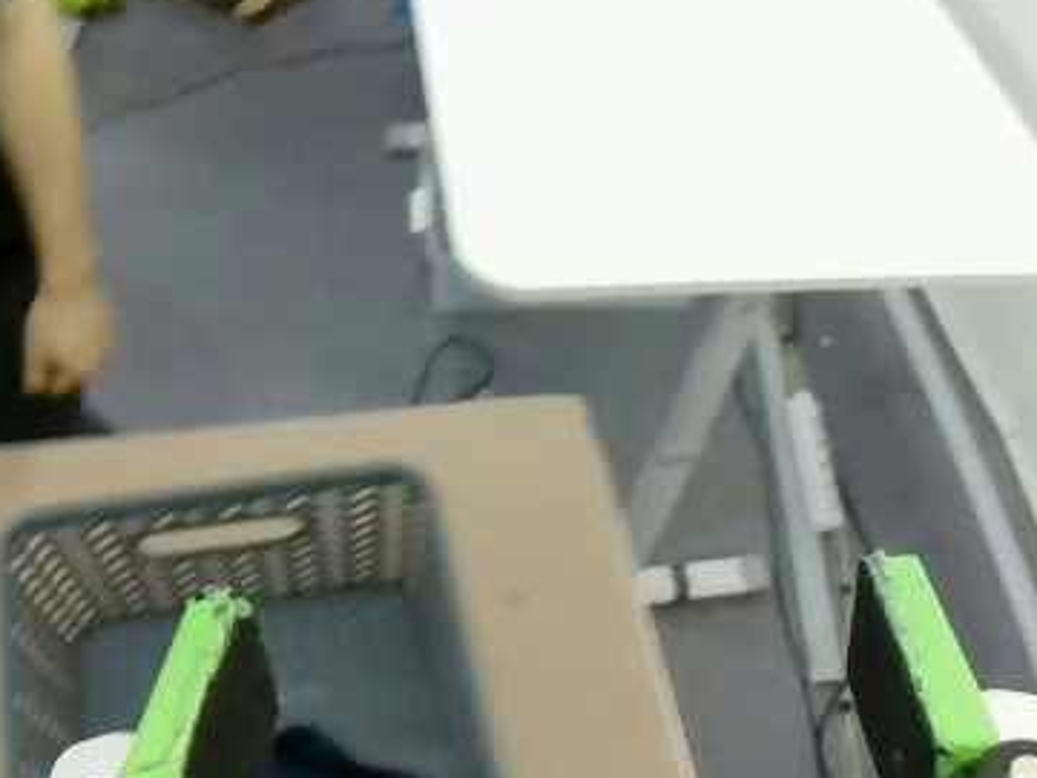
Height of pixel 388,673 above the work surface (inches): 0.0
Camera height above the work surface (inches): 22.4
